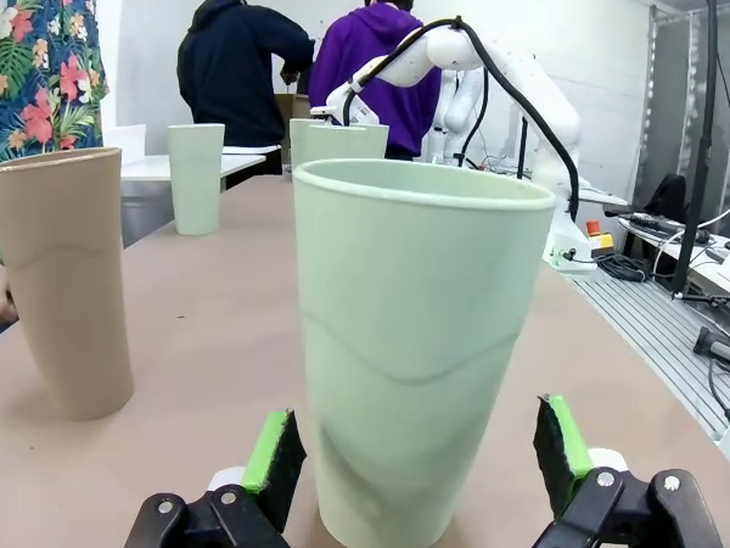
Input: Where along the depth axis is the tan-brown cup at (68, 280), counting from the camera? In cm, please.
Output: 20.4 centimeters
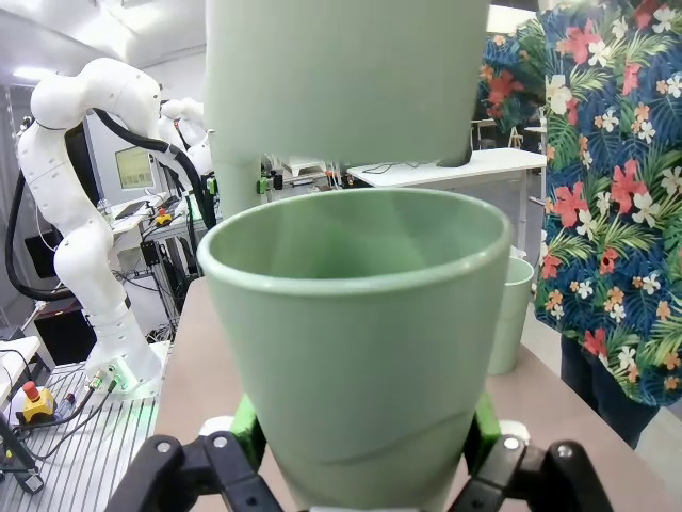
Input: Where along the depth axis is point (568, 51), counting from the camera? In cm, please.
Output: 45.4 centimeters
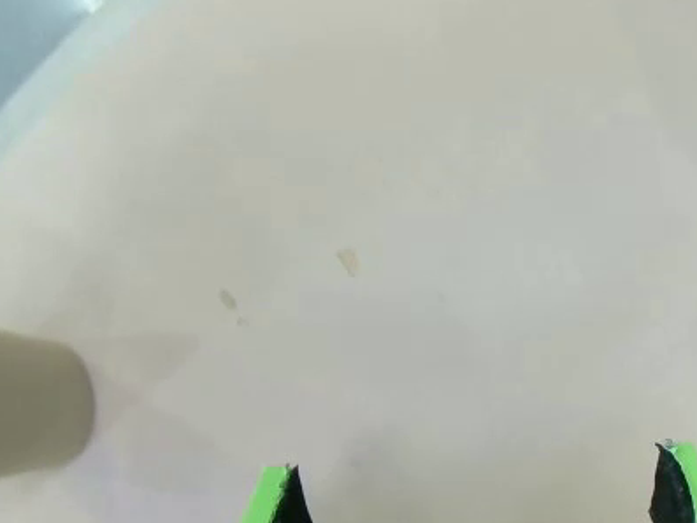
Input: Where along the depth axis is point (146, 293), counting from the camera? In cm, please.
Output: 29.8 centimeters
